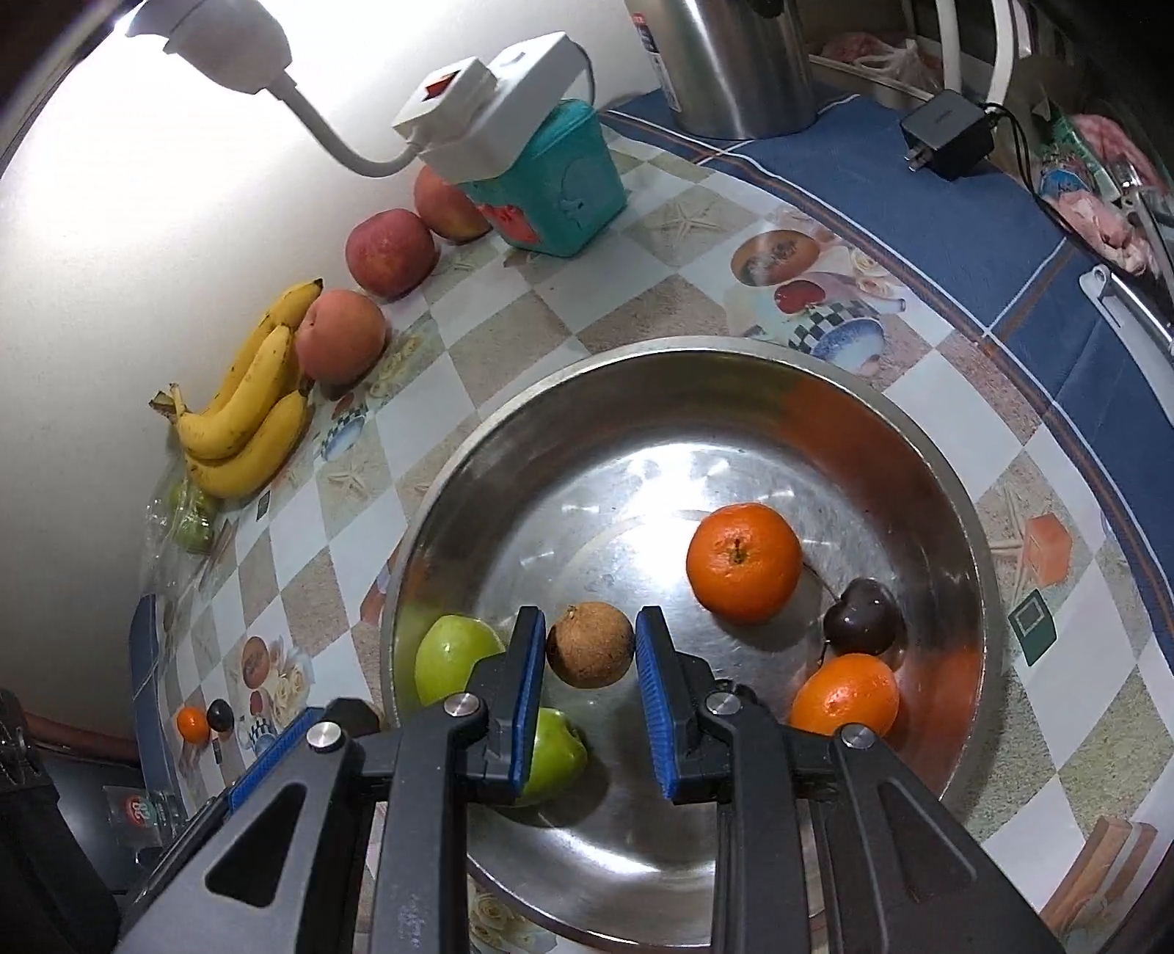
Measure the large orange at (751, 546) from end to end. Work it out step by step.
Physical size ≈ 3.9 cm
Endpoints: (716, 616), (771, 508)
Apparent size = √((771 − 716)² + (616 − 508)²) = 121 px
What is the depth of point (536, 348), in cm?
23.2
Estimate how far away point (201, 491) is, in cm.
32.7
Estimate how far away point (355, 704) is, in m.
0.112
